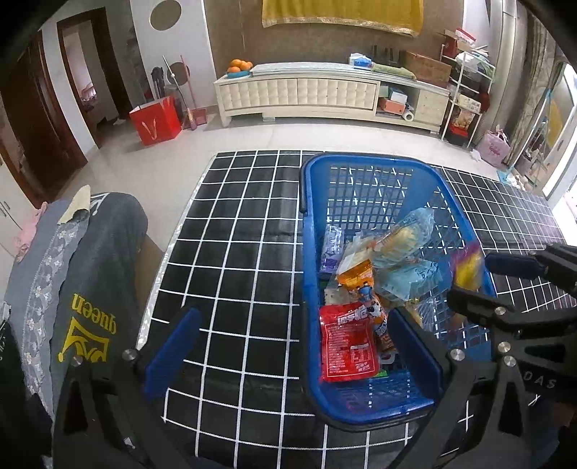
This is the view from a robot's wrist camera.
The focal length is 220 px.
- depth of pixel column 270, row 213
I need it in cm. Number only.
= 36.3
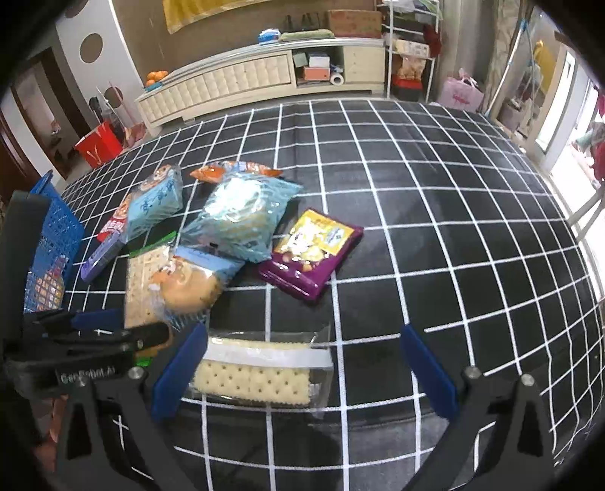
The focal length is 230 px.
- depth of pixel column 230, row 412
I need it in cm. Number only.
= 13.2
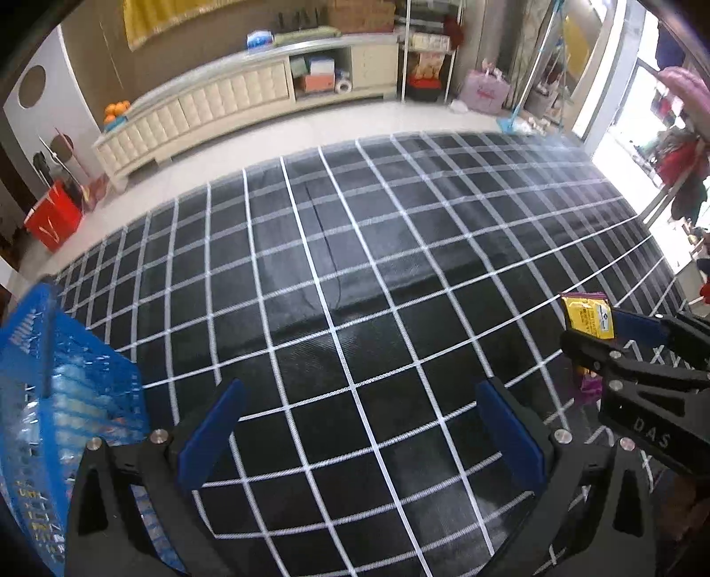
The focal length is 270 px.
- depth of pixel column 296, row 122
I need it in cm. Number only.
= 114.7
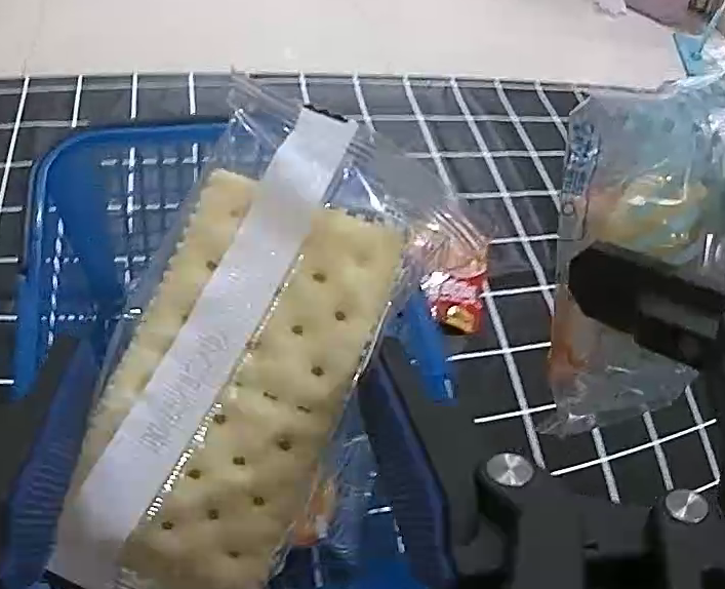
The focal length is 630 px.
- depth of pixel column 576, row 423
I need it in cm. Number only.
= 15.6
